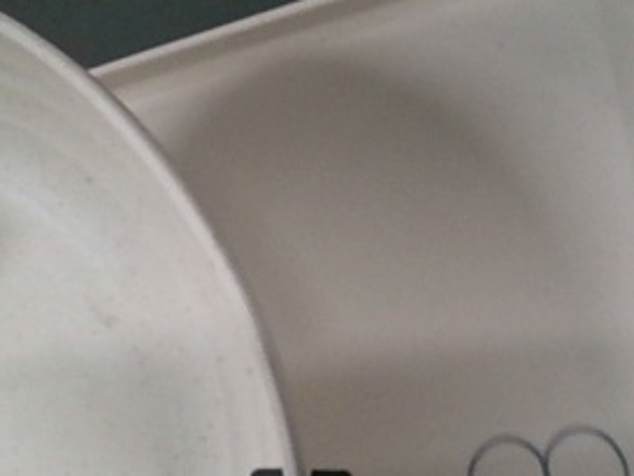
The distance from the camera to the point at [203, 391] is 20 centimetres.
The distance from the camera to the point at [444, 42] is 24 centimetres.
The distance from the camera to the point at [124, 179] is 19 centimetres.
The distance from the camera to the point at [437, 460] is 24 centimetres.
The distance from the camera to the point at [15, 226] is 21 centimetres.
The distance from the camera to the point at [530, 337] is 23 centimetres.
